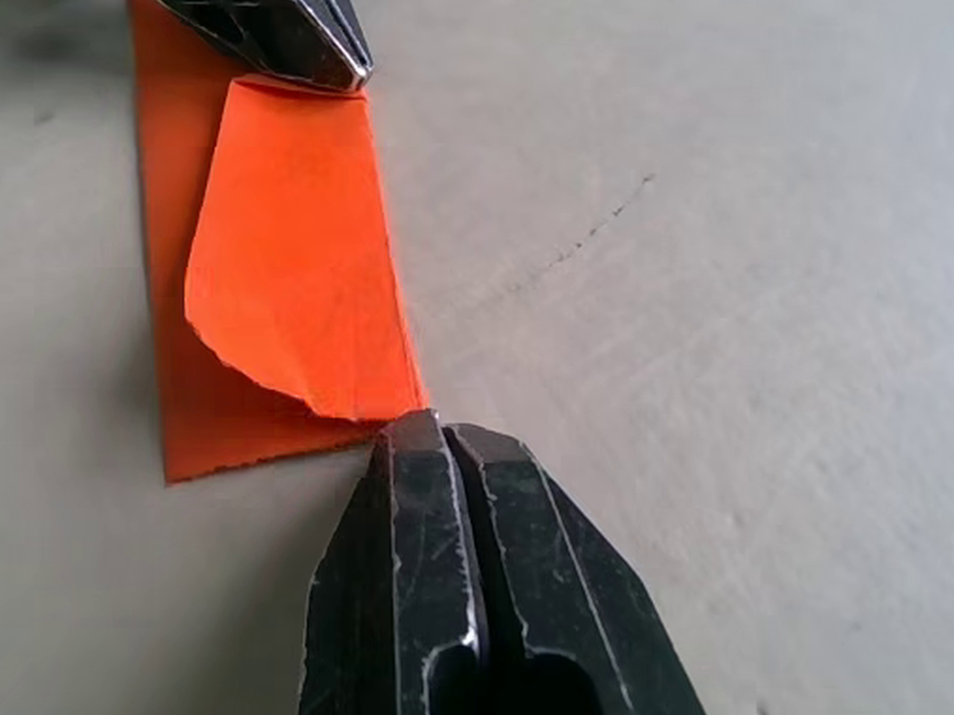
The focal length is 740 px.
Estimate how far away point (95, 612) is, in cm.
9.7
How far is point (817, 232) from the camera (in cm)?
12.8
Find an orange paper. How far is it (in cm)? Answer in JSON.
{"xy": [285, 281], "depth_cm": 12.2}
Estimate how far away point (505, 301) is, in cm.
12.3
